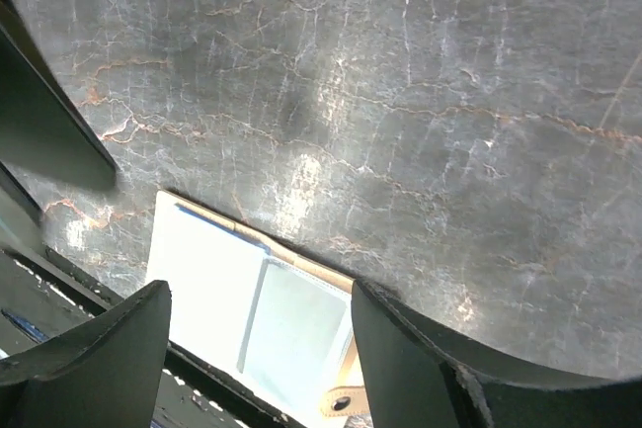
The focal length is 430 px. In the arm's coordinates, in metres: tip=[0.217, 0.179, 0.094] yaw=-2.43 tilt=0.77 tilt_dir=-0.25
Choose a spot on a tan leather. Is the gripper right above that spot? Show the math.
Tan leather: at (344, 394)
Spot straight below the gripper: (343, 231)
Gap right in the picture: about 0.015 m
Gap up in the picture: about -0.075 m
Picture right, in the arm's axes = (cos(yaw), sin(yaw)) = (cos(-2.43), sin(-2.43)) = (-0.757, -0.653)
Picture up, in the arm's axes = (-sin(yaw), cos(yaw)) = (0.653, -0.757)
Move = gap right * picture right + gap up * picture up = 0.015 * (-0.757, -0.653) + (-0.075) * (0.653, -0.757) = (-0.060, 0.047) m
Target = tip + move = (0.217, 0.179) + (-0.060, 0.047) = (0.157, 0.226) m
Length of the move = sqrt((-0.060)^2 + 0.047^2) = 0.076 m
Lined up (within 0.02 m)? 0.076 >= 0.02, so no
